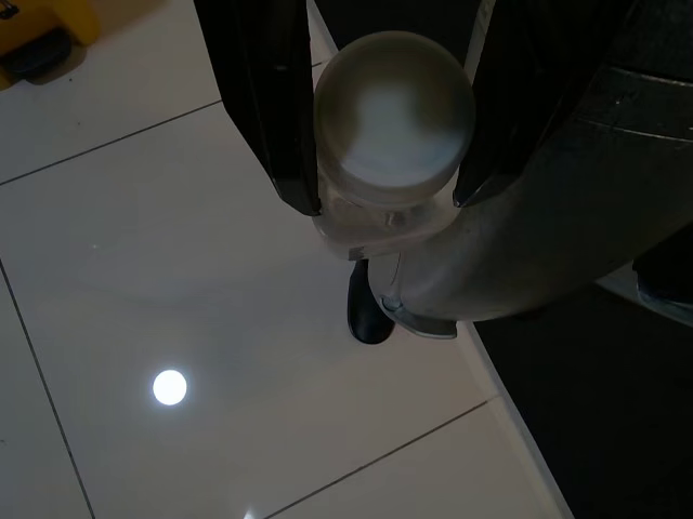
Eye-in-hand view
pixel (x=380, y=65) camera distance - 3.4 in.
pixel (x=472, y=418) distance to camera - 23.4 in.
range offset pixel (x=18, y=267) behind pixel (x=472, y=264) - 17.0 in.
